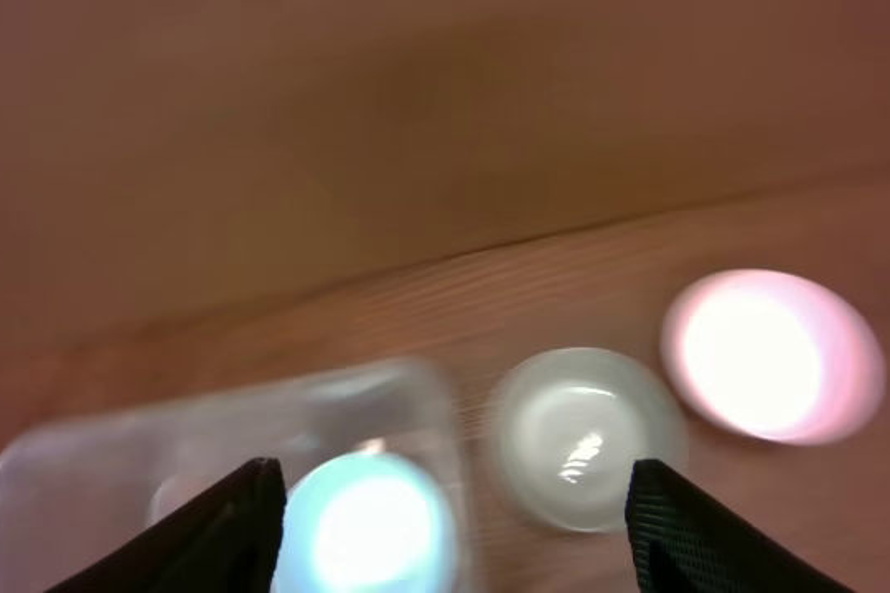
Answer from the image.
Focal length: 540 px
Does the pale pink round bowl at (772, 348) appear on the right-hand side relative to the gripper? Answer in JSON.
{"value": true}
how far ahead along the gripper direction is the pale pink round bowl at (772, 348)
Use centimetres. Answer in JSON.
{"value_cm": 27.2}
